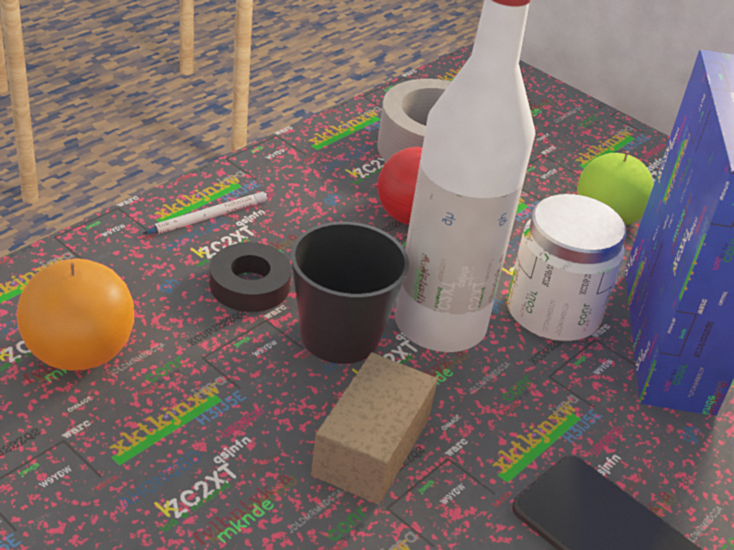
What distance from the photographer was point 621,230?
2.774ft

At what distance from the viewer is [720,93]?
777 mm

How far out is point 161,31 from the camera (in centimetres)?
245.4

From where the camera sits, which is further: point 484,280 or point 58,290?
point 484,280

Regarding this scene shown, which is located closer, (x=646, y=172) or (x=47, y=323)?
(x=47, y=323)

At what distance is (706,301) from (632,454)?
0.125 metres

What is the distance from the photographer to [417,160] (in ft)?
3.101

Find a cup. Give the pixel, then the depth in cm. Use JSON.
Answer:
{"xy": [350, 271], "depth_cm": 86.1}

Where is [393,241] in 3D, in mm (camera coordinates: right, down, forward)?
(20, -25, 830)

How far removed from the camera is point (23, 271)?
0.877 metres

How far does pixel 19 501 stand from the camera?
70.7 cm

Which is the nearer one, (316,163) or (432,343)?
(432,343)

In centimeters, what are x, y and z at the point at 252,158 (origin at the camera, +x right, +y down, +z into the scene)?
(-10.8, -11.1, 103.5)

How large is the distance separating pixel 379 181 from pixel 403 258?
0.529 ft

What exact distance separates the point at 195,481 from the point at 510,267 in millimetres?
354

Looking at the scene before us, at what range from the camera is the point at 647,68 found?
4.021 ft

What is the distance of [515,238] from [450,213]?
0.721 ft

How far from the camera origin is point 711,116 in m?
0.764

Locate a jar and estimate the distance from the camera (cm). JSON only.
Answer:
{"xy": [566, 267], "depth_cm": 83.2}
